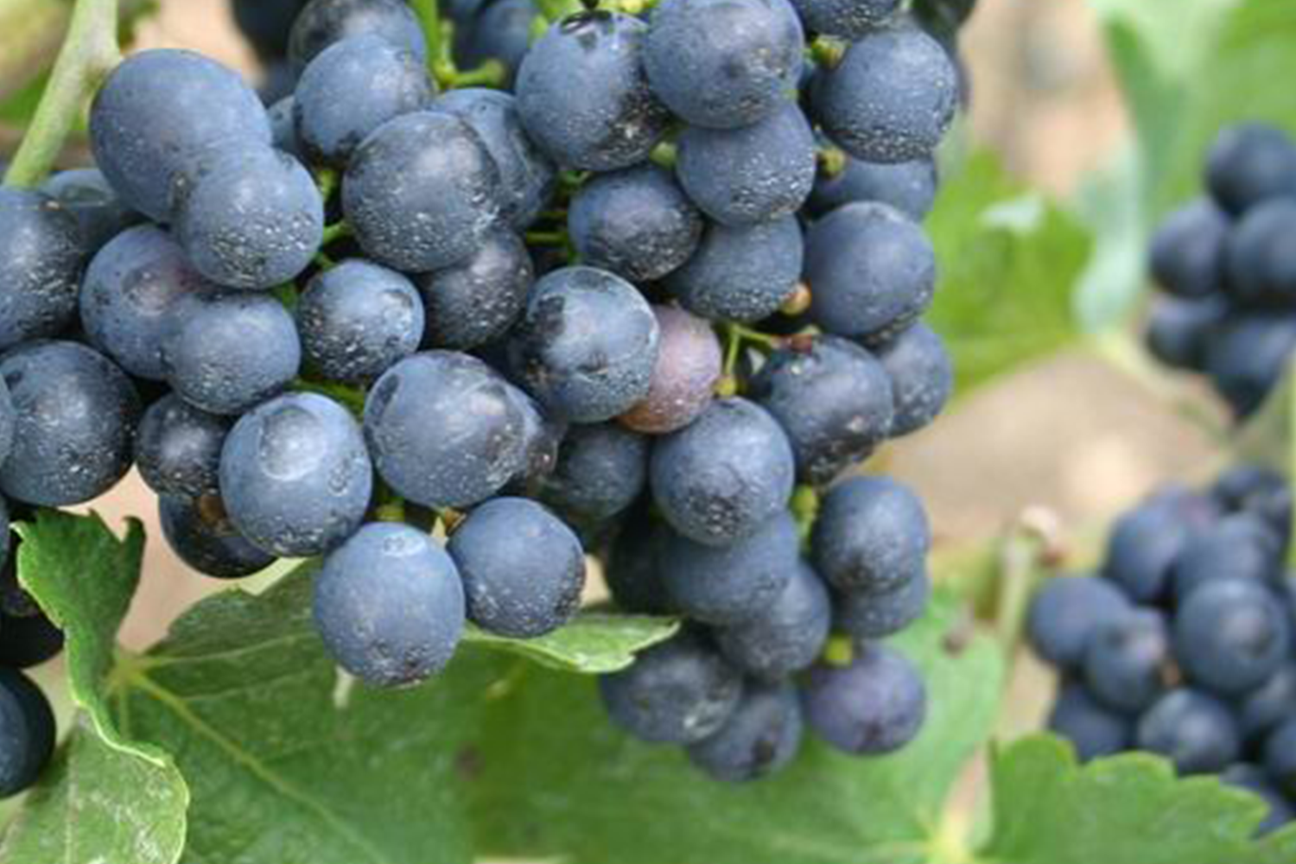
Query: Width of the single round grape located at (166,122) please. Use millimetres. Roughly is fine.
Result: 14 mm
